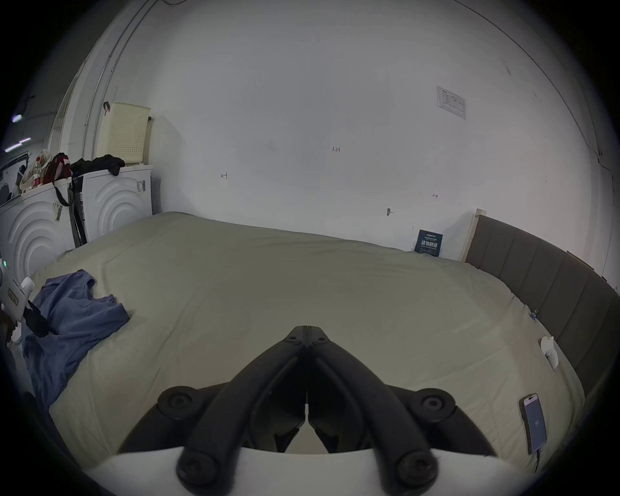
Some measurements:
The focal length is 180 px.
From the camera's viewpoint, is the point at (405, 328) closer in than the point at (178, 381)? No.
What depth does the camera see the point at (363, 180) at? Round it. Roughly 91 cm from the viewpoint.
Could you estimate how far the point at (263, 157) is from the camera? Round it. Roughly 93 cm.
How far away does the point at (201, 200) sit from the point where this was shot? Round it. Its depth is about 106 cm.
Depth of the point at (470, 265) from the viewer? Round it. Approximately 80 cm.
